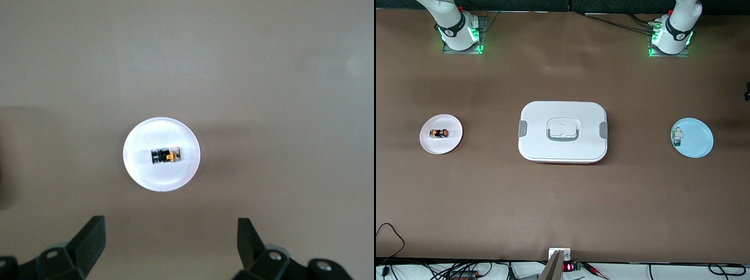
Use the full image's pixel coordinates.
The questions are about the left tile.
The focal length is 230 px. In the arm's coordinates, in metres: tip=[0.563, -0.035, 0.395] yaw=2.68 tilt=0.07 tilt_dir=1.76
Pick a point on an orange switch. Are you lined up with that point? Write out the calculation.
Orange switch: pixel (166, 155)
Where the gripper would land: (175, 137)
Gap right in the picture ≈ -0.020 m
Gap up in the picture ≈ -0.037 m
Picture right, in the arm's axes = (cos(yaw), sin(yaw)) = (cos(2.68), sin(2.68)) = (-0.895, 0.445)
Picture up, in the arm's axes = (-sin(yaw), cos(yaw)) = (-0.445, -0.895)
Move = gap right · picture right + gap up · picture up = -0.020 · (-0.895, 0.445) + (-0.037) · (-0.445, -0.895) = (0.034, 0.024) m
Target = tip + move = (0.563, -0.035) + (0.034, 0.024) = (0.597, -0.011) m
Length of the move = √(0.034² + 0.024²) = 0.042 m
Lined up (within 0.02 m)? 0.042 ≥ 0.02, so no
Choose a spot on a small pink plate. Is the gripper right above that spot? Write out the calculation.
Small pink plate: pixel (139, 170)
Where the gripper would land: (175, 137)
Gap right in the picture ≈ -0.089 m
Gap up in the picture ≈ -0.082 m
Picture right, in the arm's axes = (cos(yaw), sin(yaw)) = (cos(2.68), sin(2.68)) = (-0.895, 0.445)
Picture up, in the arm's axes = (-sin(yaw), cos(yaw)) = (-0.445, -0.895)
Move = gap right · picture right + gap up · picture up = -0.089 · (-0.895, 0.445) + (-0.082) · (-0.445, -0.895) = (0.116, 0.034) m
Target = tip + move = (0.563, -0.035) + (0.116, 0.034) = (0.679, -0.001) m
Length of the move = √(0.116² + 0.034²) = 0.121 m
Lined up (within 0.02 m)? 0.121 ≥ 0.02, so no
